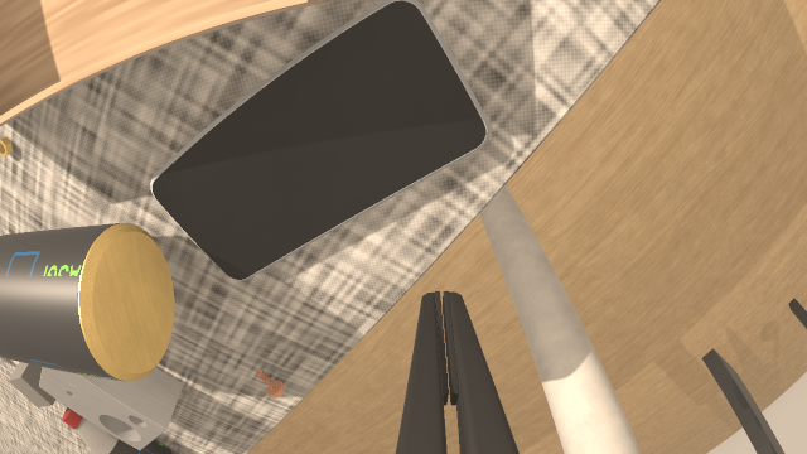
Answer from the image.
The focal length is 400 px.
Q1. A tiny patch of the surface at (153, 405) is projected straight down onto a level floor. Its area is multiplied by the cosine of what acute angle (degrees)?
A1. 90

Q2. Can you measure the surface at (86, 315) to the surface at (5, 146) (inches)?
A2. 5

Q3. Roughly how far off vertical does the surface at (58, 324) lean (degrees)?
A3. 65

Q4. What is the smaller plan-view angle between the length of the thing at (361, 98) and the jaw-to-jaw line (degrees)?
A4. 30

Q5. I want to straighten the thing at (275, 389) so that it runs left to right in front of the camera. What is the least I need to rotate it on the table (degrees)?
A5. 68

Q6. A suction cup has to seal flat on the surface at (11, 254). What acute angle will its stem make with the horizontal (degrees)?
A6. 13

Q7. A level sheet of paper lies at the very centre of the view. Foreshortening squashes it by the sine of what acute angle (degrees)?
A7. 58

